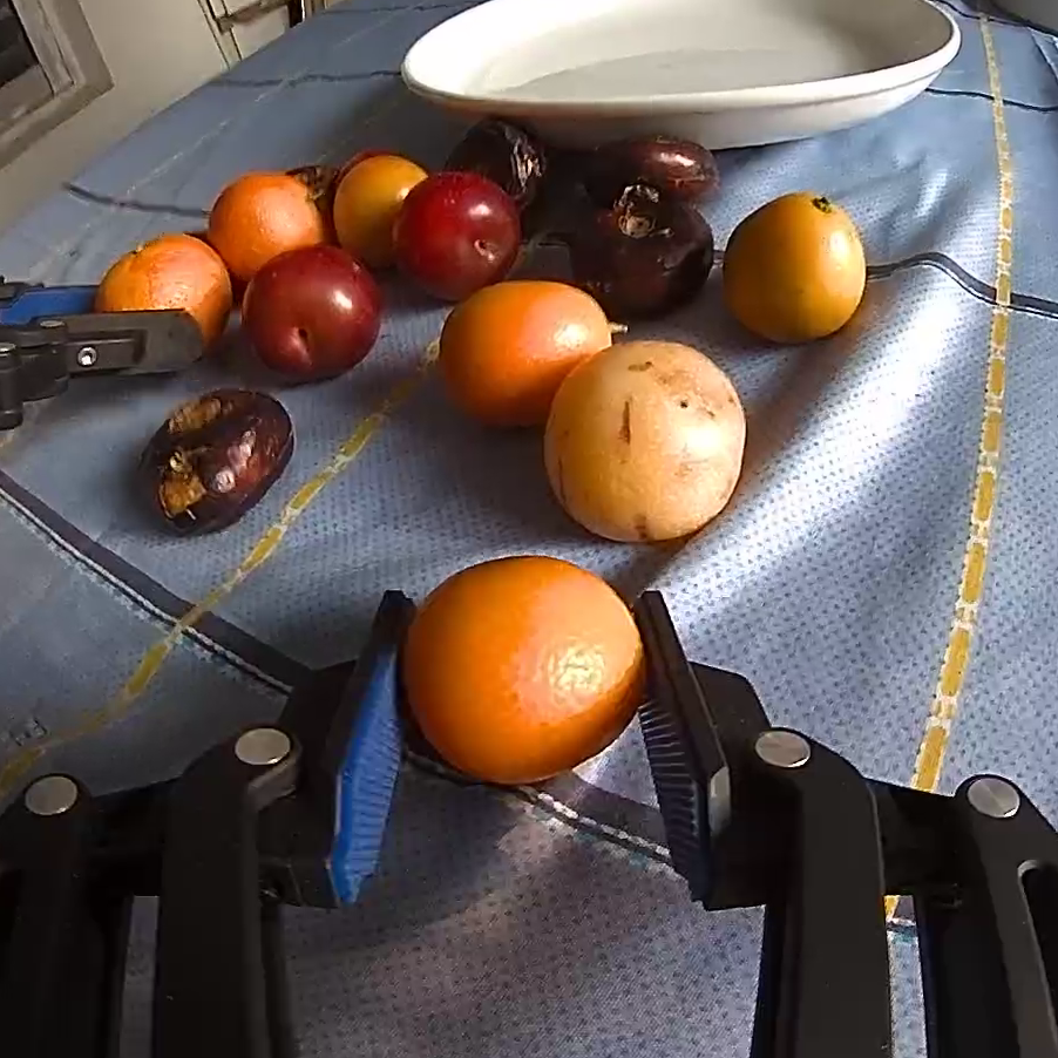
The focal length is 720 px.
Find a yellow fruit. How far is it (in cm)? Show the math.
Location: (644, 439)
Edge pixels: (630, 543), (657, 340)
Span in the image = sqrt((657 - 630)**2 + (543 - 340)**2) = 205 px
True span ~ 4.1 cm
Depth = focal length * true span / span in the image = 720 * 4.1 / 205 = 14.4 cm
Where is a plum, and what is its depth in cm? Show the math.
Location: (311, 311)
Edge pixels: (298, 249), (324, 379)
Span in the image = sqrt((324 - 298)**2 + (379 - 249)**2) = 133 px
True span ~ 3.8 cm
Depth = focal length * true span / span in the image = 720 * 3.8 / 133 = 20.6 cm
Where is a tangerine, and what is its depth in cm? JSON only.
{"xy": [521, 667], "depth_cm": 9.8}
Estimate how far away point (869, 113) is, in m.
0.215
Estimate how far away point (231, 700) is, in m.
0.137
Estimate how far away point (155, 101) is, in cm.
122.3
